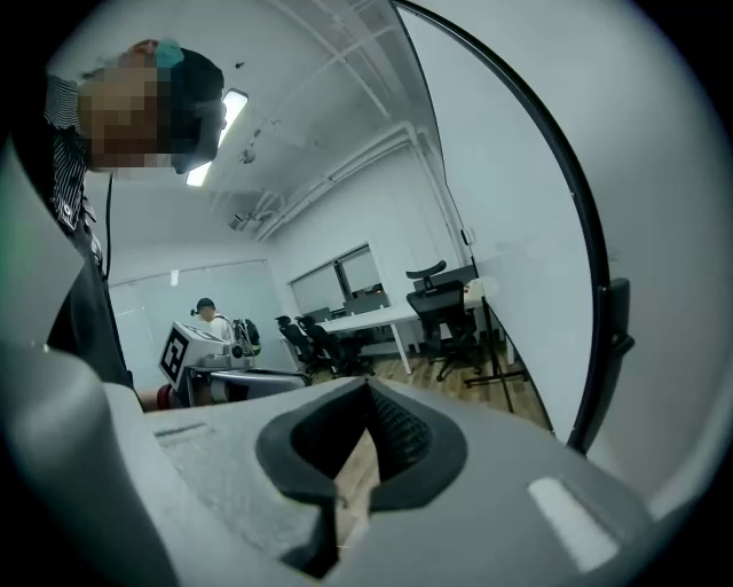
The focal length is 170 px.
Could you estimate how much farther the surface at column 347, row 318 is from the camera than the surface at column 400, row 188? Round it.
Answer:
Approx. 62 centimeters
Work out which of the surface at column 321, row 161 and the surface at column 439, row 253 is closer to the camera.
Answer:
The surface at column 439, row 253
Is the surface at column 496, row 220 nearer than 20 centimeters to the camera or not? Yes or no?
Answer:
No
